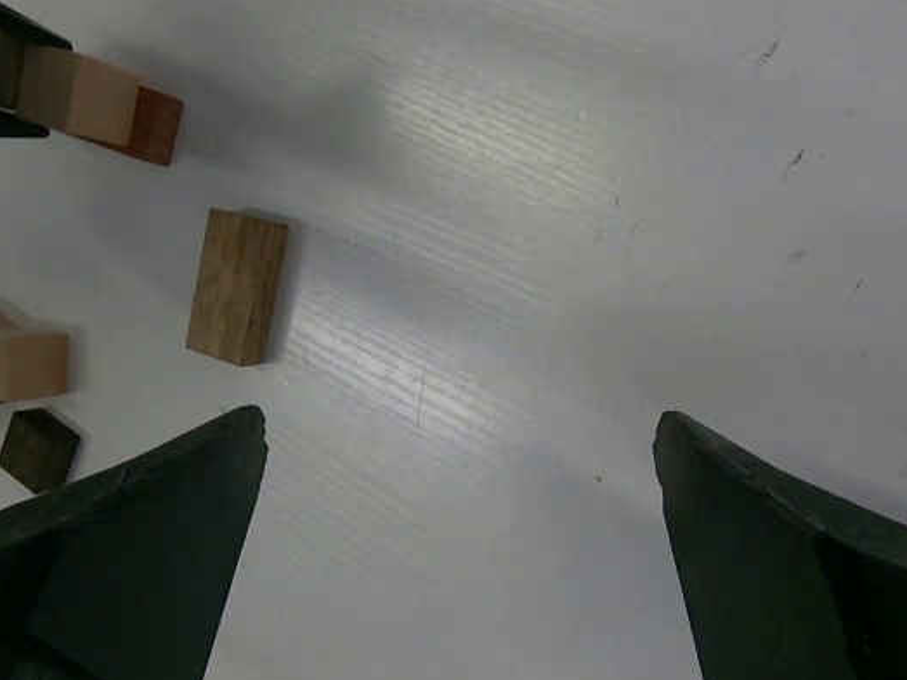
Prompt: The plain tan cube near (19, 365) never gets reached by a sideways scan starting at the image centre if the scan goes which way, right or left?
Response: right

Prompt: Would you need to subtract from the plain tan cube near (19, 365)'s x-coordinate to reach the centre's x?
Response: no

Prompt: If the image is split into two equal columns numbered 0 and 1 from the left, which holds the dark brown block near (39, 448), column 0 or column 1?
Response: column 0

